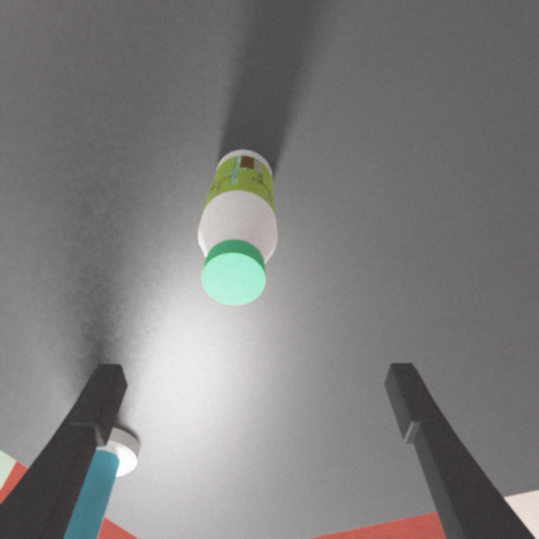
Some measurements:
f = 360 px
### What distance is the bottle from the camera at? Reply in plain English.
The estimated depth of the bottle from the camera is 18.3 centimetres.

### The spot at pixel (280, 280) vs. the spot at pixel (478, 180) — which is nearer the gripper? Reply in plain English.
Between the spot at pixel (280, 280) and the spot at pixel (478, 180), my fingertips are closest to the spot at pixel (280, 280).

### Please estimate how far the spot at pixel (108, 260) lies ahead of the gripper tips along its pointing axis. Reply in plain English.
Projected onto the approach axis, the distance from the fingertips to the spot at pixel (108, 260) comes to 19.8 centimetres.

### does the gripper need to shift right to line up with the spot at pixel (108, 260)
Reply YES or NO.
NO.

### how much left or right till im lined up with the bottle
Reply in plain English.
Lining my fingers up with the bottle takes a sideways move of 1.0 centimetres left.

